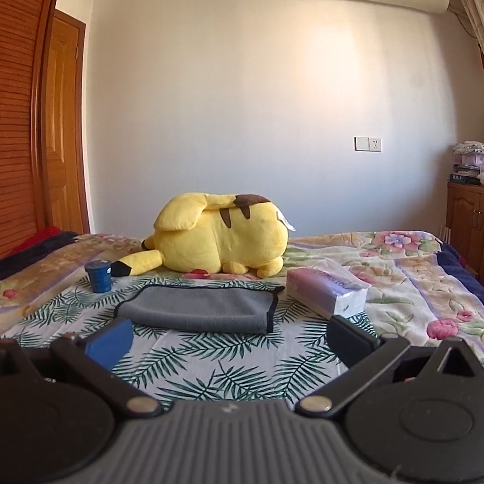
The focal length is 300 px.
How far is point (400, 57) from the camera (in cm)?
134.9
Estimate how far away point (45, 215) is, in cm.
97.7
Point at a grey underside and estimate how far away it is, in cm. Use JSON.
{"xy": [210, 310], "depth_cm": 54.5}
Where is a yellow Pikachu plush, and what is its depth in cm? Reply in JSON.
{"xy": [210, 233], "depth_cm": 80.5}
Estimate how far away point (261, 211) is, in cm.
79.6
